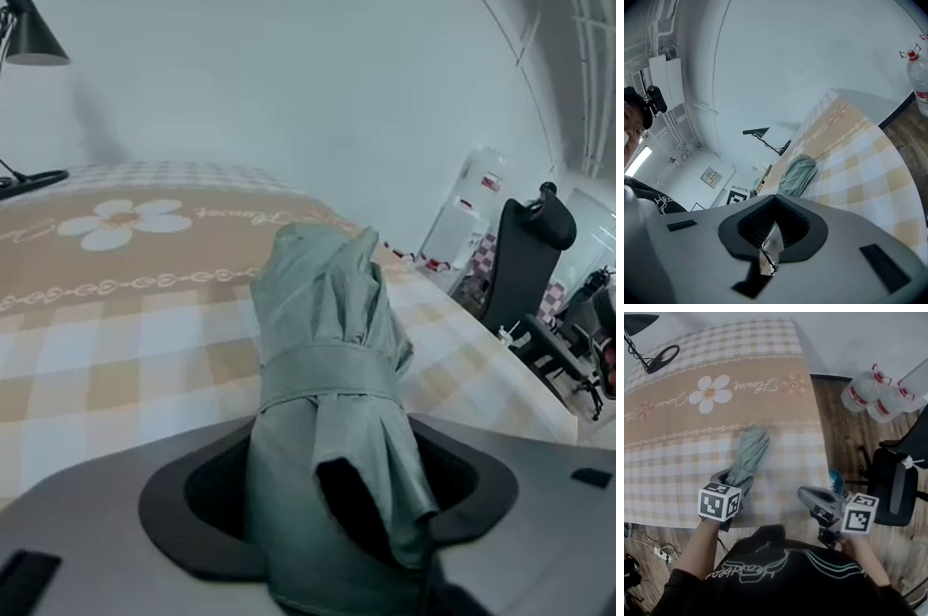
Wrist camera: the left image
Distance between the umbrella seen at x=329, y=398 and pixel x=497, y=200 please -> Looks like 188.6 cm.
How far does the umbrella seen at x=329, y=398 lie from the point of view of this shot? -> That's 8.1 cm.
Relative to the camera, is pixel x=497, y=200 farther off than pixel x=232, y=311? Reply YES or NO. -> YES
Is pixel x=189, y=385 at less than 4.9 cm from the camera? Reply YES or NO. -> NO
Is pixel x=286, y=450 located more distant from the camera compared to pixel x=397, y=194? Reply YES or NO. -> NO
